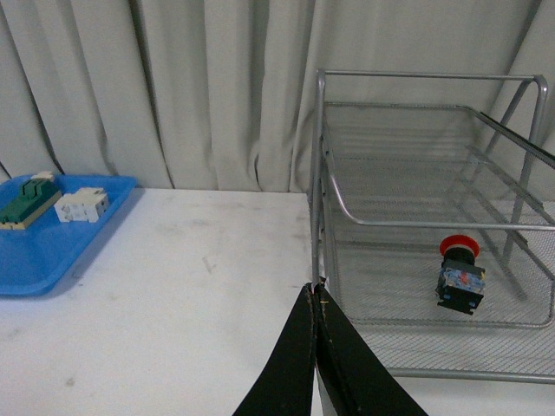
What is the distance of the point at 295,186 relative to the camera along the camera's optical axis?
27.51 inches

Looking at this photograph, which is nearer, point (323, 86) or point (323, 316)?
point (323, 316)

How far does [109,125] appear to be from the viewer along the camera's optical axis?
62.8cm

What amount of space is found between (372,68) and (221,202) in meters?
0.360

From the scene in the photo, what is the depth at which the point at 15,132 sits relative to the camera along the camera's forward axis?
64.6 centimetres

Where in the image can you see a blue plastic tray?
(35,260)

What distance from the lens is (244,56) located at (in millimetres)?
544

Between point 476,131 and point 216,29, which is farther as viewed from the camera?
point 476,131

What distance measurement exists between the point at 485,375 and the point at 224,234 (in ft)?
1.372

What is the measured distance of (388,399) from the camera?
0.061 m

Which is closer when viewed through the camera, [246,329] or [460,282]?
[460,282]

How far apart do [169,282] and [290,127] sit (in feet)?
1.092

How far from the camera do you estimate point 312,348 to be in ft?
0.239

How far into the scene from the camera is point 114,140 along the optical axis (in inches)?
25.53

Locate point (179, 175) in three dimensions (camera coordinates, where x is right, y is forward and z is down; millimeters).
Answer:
(-195, 692, -75)

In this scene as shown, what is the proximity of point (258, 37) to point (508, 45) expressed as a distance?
15.26 inches

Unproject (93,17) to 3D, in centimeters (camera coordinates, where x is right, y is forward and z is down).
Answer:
(-28.1, 52.2, -29.8)

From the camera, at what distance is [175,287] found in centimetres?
47.9

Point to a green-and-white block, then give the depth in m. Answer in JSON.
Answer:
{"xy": [28, 201], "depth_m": 0.620}
